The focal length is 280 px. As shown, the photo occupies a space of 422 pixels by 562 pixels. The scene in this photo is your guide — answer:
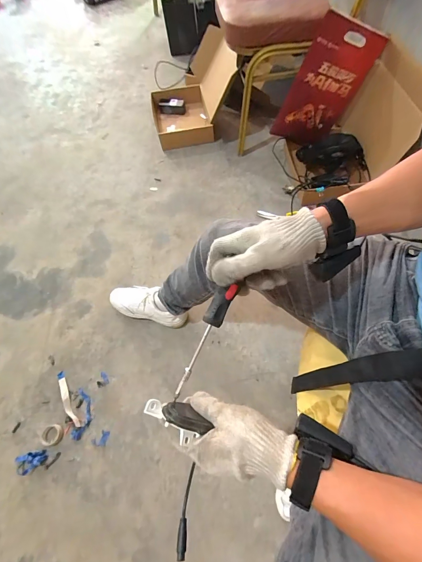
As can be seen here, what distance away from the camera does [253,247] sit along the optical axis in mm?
336

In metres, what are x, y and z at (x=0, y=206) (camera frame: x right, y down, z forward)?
(-0.920, -0.321, 1.332)

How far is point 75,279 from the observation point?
1.052 meters

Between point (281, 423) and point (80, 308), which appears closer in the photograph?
point (281, 423)

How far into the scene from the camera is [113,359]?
89.2 centimetres

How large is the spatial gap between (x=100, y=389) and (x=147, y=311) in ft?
0.884

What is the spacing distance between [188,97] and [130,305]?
1.236 meters

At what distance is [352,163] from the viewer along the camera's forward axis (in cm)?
115.5

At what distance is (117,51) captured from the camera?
6.189 ft

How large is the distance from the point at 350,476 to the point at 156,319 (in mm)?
710

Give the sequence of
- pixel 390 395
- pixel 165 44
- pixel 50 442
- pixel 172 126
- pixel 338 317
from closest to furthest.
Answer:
pixel 390 395, pixel 338 317, pixel 50 442, pixel 172 126, pixel 165 44

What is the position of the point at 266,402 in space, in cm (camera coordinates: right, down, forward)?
(16.9, 36.5, 79.9)

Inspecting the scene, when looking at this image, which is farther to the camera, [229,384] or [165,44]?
[165,44]

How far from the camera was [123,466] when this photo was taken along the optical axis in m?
0.736

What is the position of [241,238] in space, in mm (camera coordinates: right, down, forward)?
(42, -52, 358)

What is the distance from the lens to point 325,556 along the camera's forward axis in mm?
257

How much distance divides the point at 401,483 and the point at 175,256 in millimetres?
939

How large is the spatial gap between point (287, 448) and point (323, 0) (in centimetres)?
159.1

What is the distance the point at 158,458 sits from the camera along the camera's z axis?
731 millimetres

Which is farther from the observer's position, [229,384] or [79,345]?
[79,345]

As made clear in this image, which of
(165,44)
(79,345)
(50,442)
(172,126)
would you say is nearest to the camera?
(50,442)

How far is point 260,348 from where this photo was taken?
0.862m

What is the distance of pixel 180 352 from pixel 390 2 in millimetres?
1421
